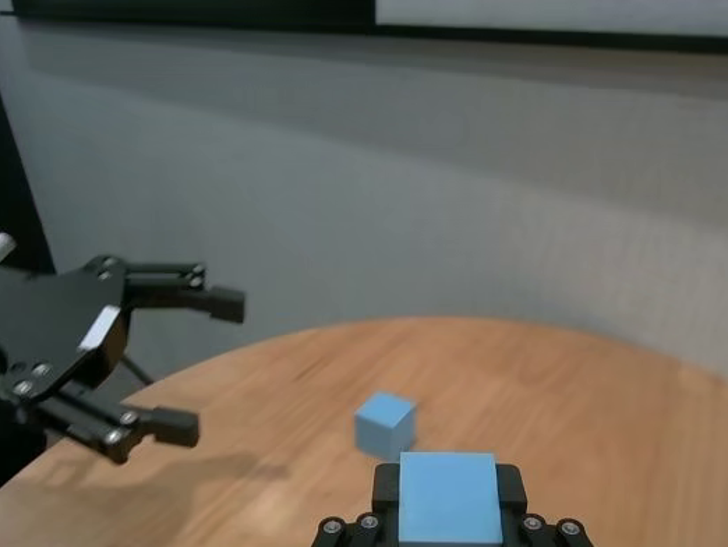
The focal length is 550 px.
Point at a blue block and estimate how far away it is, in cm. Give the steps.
Pixel: (448, 498)
Edge pixels: (399, 517), (499, 518)
Span in pixels = sqrt((499 - 399)^2 + (518 - 517)^2) = 100 px
Actual span: about 2.7 cm
Depth = focal length * actual span / span in pixels = 550 * 2.7 / 100 = 14.8 cm
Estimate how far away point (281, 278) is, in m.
0.899
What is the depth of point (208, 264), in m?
1.084
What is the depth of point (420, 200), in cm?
62.9
